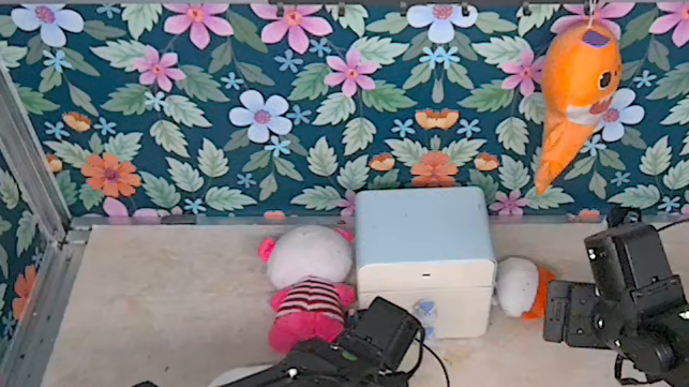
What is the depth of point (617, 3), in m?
0.994
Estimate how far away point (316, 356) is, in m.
0.707
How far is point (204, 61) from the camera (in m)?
1.049
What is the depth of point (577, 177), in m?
1.209
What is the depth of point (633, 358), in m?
0.664
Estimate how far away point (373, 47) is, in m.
1.039
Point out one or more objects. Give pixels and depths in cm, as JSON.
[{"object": "orange hanging fish plush", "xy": [584, 54], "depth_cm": 93.5}]
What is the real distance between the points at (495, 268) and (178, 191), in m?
0.543
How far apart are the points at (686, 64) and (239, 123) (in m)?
0.622
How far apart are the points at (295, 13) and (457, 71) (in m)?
0.229
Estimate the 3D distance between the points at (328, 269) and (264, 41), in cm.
31.2
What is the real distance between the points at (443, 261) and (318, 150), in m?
0.318
